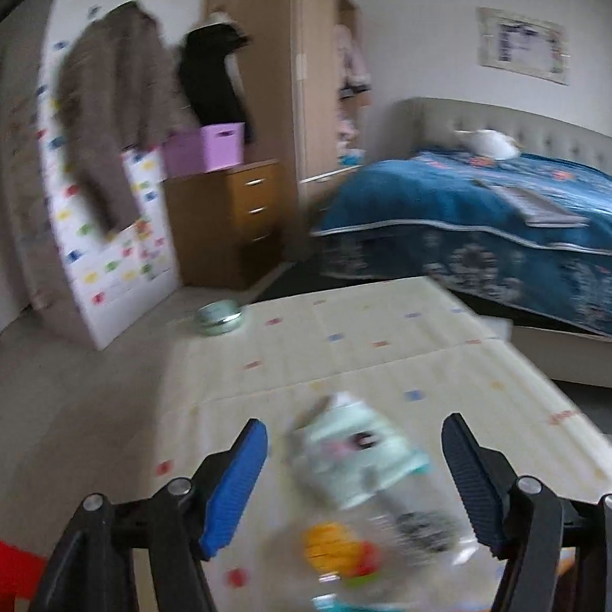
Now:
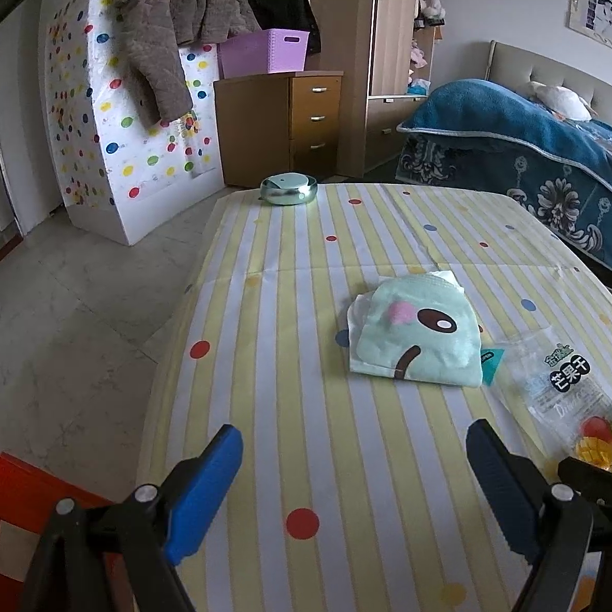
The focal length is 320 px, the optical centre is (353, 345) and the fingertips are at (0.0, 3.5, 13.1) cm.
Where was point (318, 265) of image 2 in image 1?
[245, 392]
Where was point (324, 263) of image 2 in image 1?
[246, 390]
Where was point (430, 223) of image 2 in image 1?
[334, 332]
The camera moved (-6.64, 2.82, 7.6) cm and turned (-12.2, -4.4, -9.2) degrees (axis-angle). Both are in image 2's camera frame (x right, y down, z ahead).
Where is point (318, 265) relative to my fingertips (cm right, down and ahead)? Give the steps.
Same point in image 1: (245, 392)
Lens distortion: too large to triangulate
Depth ≈ 25.3 cm
Right of the camera ≈ -2.8 cm
Down from the camera ≈ -6.5 cm
From the fingertips = (right, down, depth) - fingertips = (-2.8, -6.5, 25.3) - (0.0, 3.5, 13.1) = (-2.8, -10.0, 12.2) cm
Would the fingertips close on that exact spot? no
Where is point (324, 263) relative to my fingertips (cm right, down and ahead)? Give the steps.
Same point in image 1: (246, 390)
Lens distortion: too large to triangulate
Depth ≈ 25.5 cm
Right of the camera ≈ -2.4 cm
Down from the camera ≈ -6.7 cm
From the fingertips = (right, down, depth) - fingertips = (-2.4, -6.7, 25.5) - (0.0, 3.5, 13.1) = (-2.4, -10.2, 12.4) cm
Would the fingertips close on that exact spot? no
